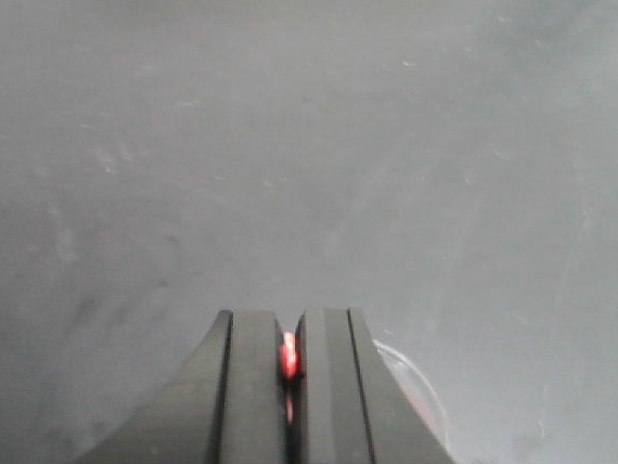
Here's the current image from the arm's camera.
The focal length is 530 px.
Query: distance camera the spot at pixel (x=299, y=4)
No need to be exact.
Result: 38 centimetres.
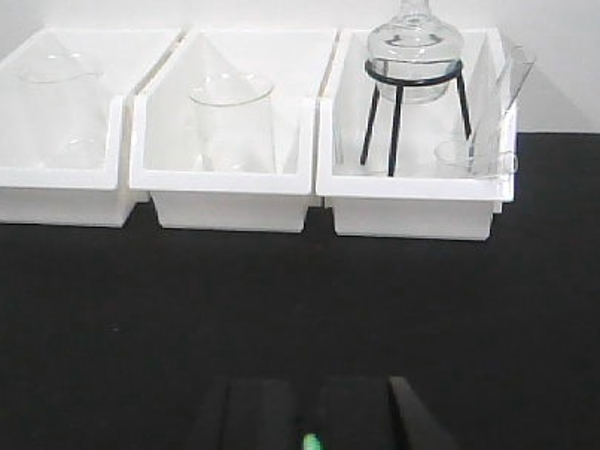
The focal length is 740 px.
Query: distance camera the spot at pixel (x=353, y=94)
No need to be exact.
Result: 68 centimetres.
